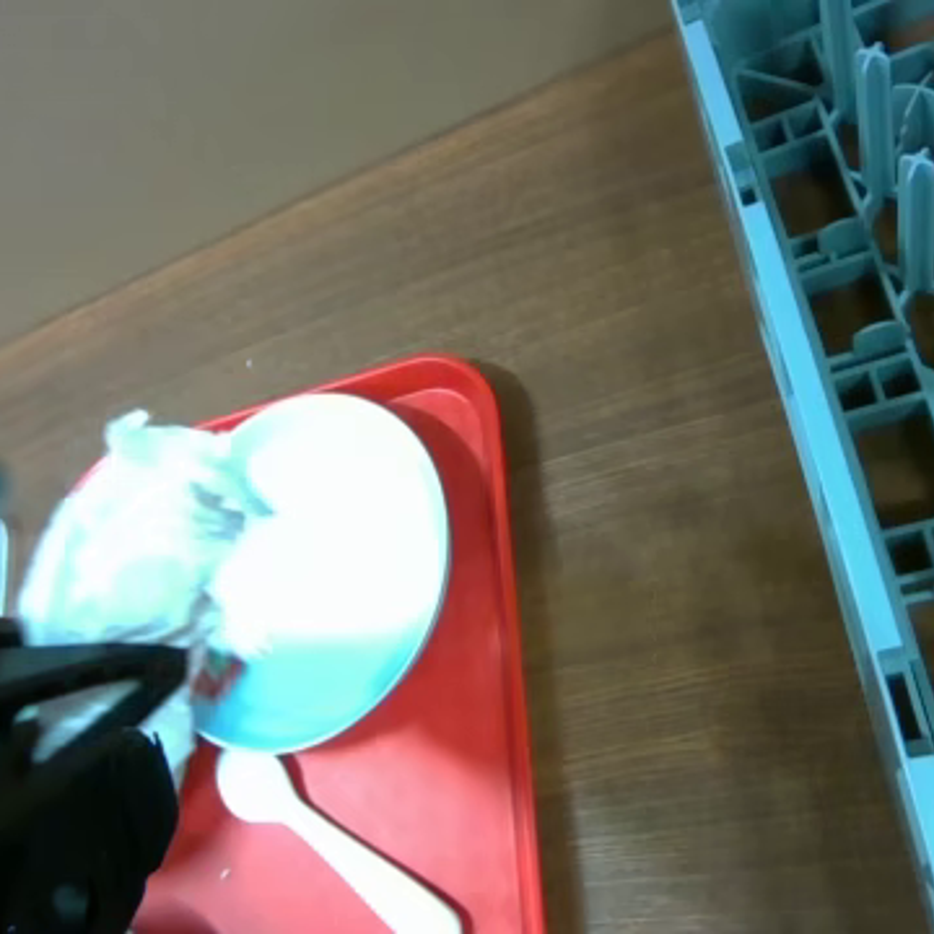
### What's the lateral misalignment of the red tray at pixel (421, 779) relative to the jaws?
6.2 cm left

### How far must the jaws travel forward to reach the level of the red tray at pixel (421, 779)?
about 21.6 cm

